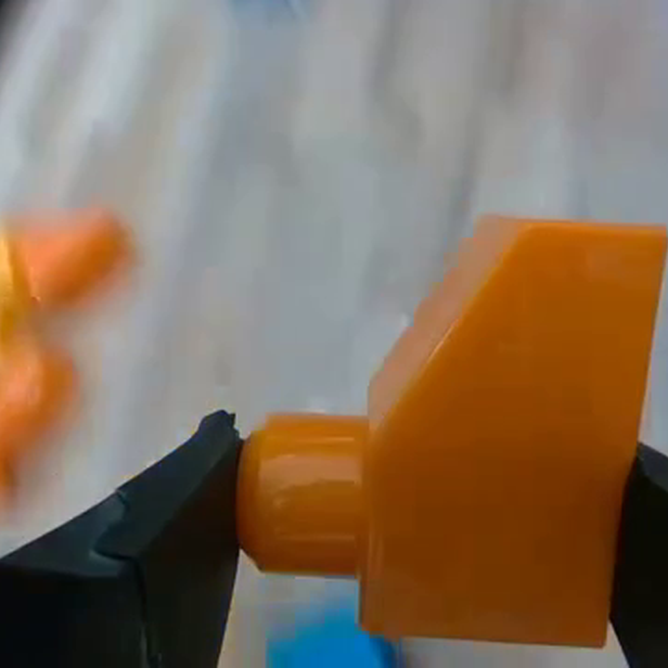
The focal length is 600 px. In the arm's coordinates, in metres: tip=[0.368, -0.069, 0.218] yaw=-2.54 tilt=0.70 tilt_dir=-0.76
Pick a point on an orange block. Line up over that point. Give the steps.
Orange block: pixel (505, 427)
Spot straight below the gripper: (415, 444)
Gap right in the picture ≈ 0.015 m
Gap up in the picture ≈ -0.002 m
Picture right, in the arm's axes = (cos(yaw), sin(yaw)) = (cos(-2.54), sin(-2.54)) = (-0.824, -0.566)
Picture up, in the arm's axes = (-sin(yaw), cos(yaw)) = (0.566, -0.824)
Move = gap right × picture right + gap up × picture up = 0.015 × (-0.824, -0.566) + (-0.002) × (0.566, -0.824) = (-0.013, -0.007) m
New position = tip + move = (0.368, -0.069) + (-0.013, -0.007) = (0.355, -0.076) m
Distance to move = √((-0.013)² + (-0.007)²) = 0.015 m
Lined up already (within 0.02 m)? 0.015 < 0.02, so yes
